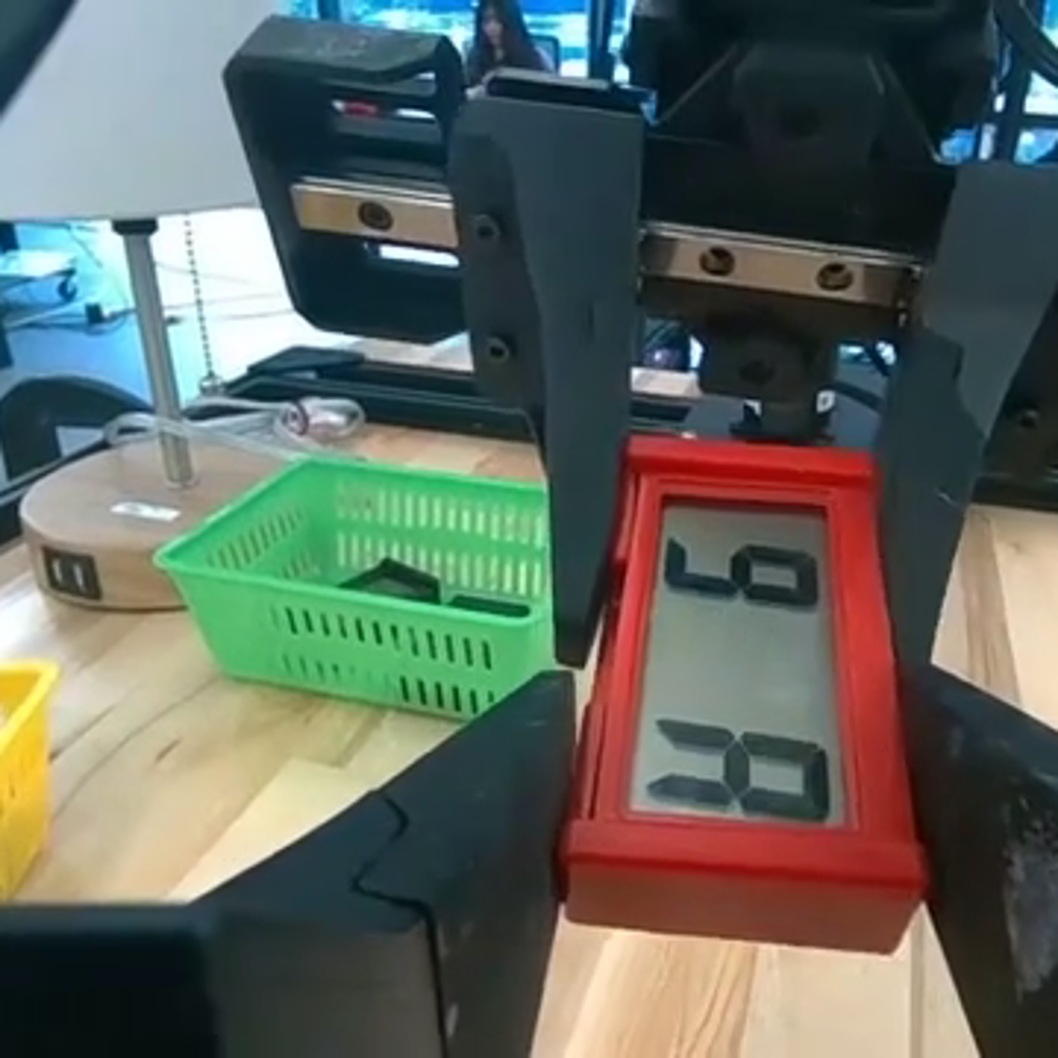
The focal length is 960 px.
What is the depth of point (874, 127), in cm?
15.3
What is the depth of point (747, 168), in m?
0.157
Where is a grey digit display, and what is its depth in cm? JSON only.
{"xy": [739, 706], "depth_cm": 10.4}
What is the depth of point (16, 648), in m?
0.395
